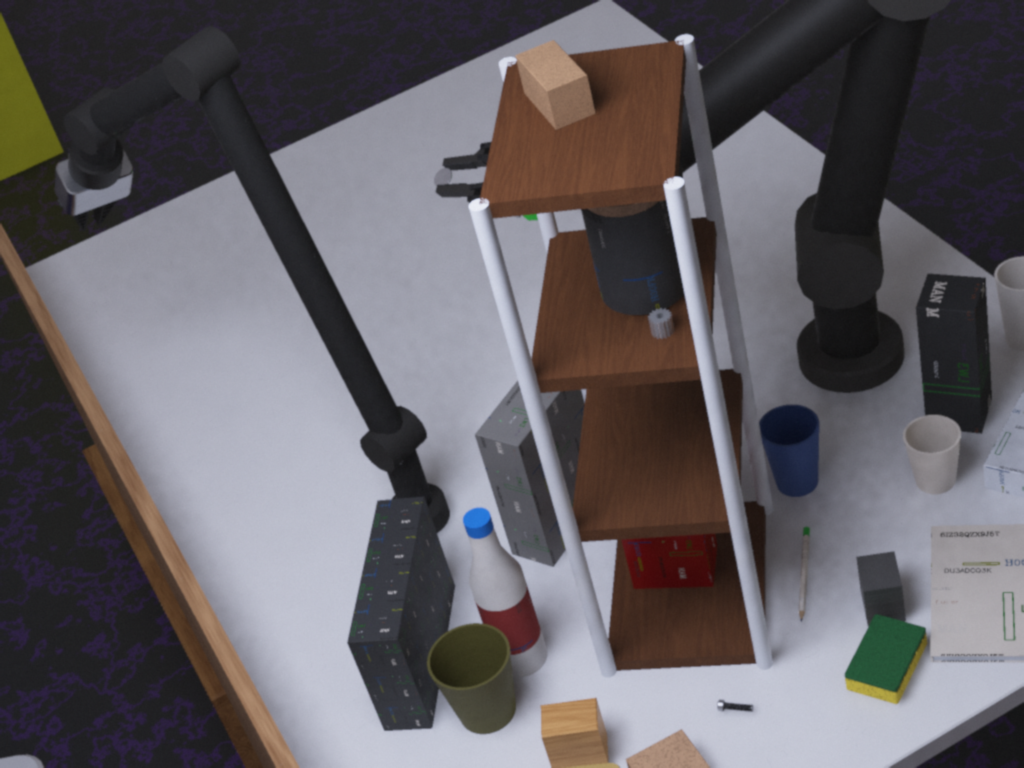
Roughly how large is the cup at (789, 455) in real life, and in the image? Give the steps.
True size ≈ 10.8 cm
Opposite edges: (789, 404), (789, 495)
Apparent size = 495 − 404 = 91 px
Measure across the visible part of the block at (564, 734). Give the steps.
True size ≈ 6.6 cm
Opposite edges: (542, 738), (605, 729)
Apparent size = √((605 − 542)² + (738 − 729)²) = 64 px
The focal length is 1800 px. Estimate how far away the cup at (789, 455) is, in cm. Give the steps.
Depth = focal length × true size ÷ apparent size = 1800 × 10.8 ÷ 91 = 213.6 cm
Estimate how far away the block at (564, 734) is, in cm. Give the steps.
Depth = focal length × true size ÷ apparent size = 1800 × 6.6 ÷ 64 = 185.6 cm
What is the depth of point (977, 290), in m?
2.062
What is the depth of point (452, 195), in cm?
215.2
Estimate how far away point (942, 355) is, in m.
2.098
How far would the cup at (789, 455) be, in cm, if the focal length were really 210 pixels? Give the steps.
Depth = focal length × true size ÷ apparent size = 210 × 10.8 ÷ 91 = 24.9 cm
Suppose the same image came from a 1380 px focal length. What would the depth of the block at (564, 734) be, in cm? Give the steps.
Depth = focal length × true size ÷ apparent size = 1380 × 6.6 ÷ 64 = 142.3 cm
